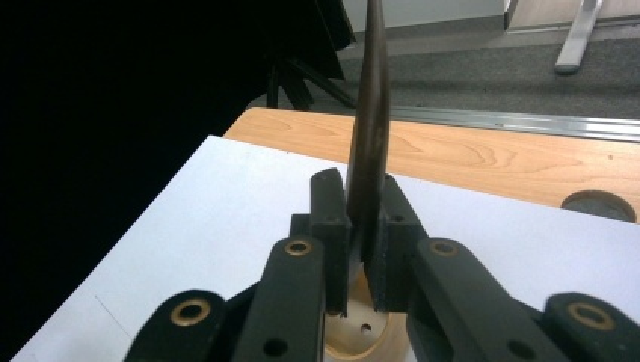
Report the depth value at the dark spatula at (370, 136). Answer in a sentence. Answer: From the lens, the dark spatula at (370, 136) is about 0.077 m away.
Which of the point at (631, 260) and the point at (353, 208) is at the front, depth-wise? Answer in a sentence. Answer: From the camera's viewpoint, the closer of the point at (631, 260) and the point at (353, 208) is the point at (353, 208).
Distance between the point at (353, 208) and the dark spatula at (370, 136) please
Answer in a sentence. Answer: A straight line from the point at (353, 208) to the dark spatula at (370, 136) would be 0.019 m long.
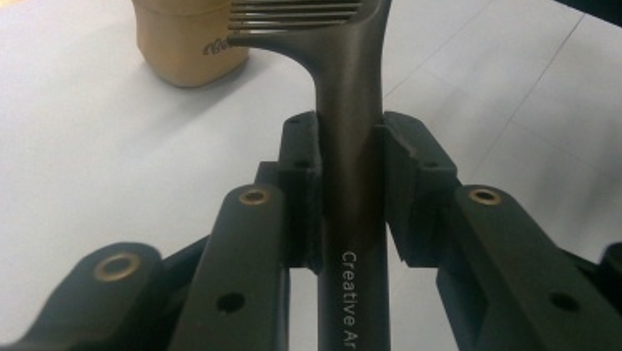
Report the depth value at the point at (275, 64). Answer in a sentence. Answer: From the lens, the point at (275, 64) is about 0.311 m away.
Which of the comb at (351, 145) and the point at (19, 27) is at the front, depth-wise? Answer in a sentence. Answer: From the camera's viewpoint, the closer of the comb at (351, 145) and the point at (19, 27) is the comb at (351, 145).
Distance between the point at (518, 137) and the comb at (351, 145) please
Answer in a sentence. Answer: A straight line from the point at (518, 137) to the comb at (351, 145) would be 0.250 m long.
